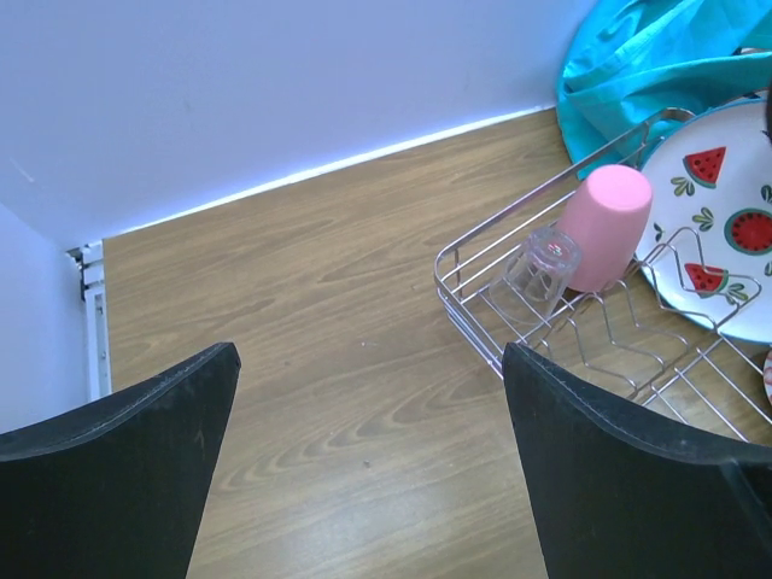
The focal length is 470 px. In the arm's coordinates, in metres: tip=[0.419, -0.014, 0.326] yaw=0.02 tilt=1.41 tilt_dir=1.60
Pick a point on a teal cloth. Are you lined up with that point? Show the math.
Teal cloth: pixel (644, 57)
Where the gripper would land if it went straight down: (401, 493)
Gap right in the picture ≈ 0.232 m
Gap up in the picture ≈ 0.338 m
Picture right, in the arm's axes = (cos(yaw), sin(yaw)) = (cos(0.02), sin(0.02)) = (1.000, 0.020)
Picture up, in the arm's axes = (-sin(yaw), cos(yaw)) = (-0.020, 1.000)
Move = gap right · picture right + gap up · picture up = 0.232 · (1.000, 0.020) + 0.338 · (-0.020, 1.000) = (0.225, 0.343) m
Target = tip + move = (0.419, -0.014) + (0.225, 0.343) = (0.644, 0.329) m
Length of the move = √(0.225² + 0.343²) = 0.410 m
Lined up (within 0.02 m)? 0.410 ≥ 0.02, so no
